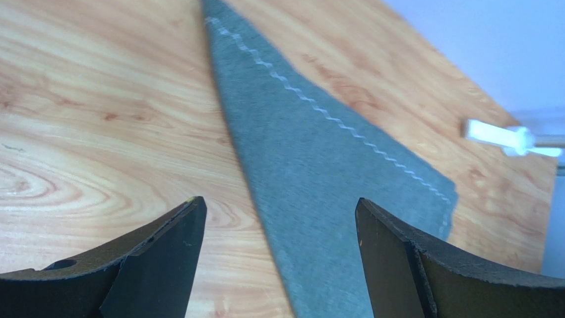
point column 177, row 259 distance from viewpoint - 4.4 inches.
point column 378, row 194 distance from viewpoint - 16.8 inches.
point column 190, row 314 distance from viewpoint - 11.5 inches.
point column 305, row 55 distance from viewpoint - 14.2 inches.
point column 398, row 247 distance from viewpoint - 3.8 inches.
point column 495, row 77 distance from viewpoint - 20.8 inches.
point column 203, row 52 camera distance - 11.7 inches.
